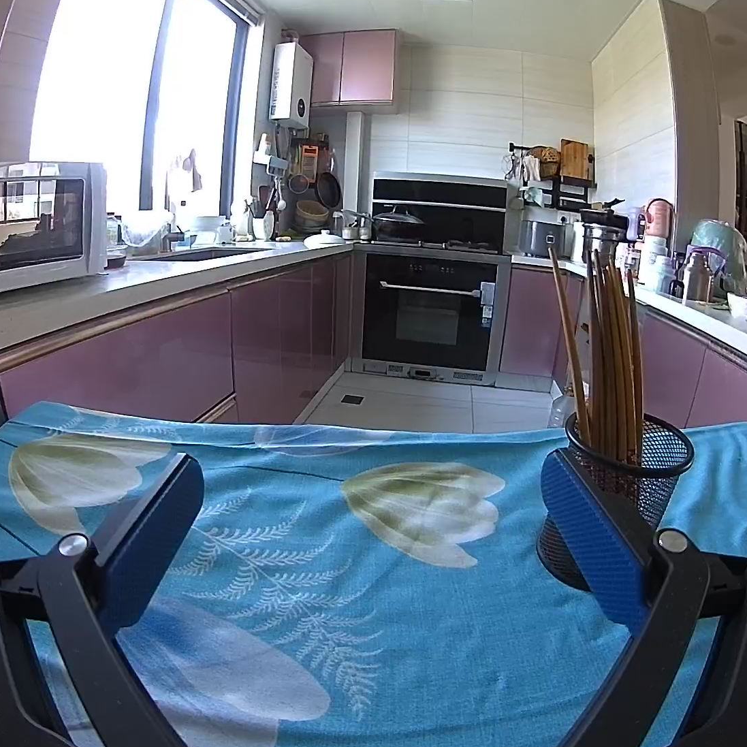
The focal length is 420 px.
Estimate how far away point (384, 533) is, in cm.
27.3
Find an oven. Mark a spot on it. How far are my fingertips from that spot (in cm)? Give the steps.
Where the fingertips would meet: at (370, 445), depth: about 13.1 cm
Oven: at (430, 321), depth: about 244.7 cm
Forward = object depth - fingertip depth = 244.7 - 13.1 = 231.6 cm
Right of the fingertips: about 34.2 cm
Down from the fingertips: about -11.8 cm
Distance = sqrt(forward^2 + right^2 + down^2) = sqrt(231.6^2 + 34.2^2 + (-11.8)^2) = 234.4 cm
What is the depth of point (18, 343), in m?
0.46
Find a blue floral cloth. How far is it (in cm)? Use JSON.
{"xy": [358, 604], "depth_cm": 20.8}
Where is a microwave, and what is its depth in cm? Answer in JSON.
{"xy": [40, 214], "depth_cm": 60.3}
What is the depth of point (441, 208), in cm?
264.5
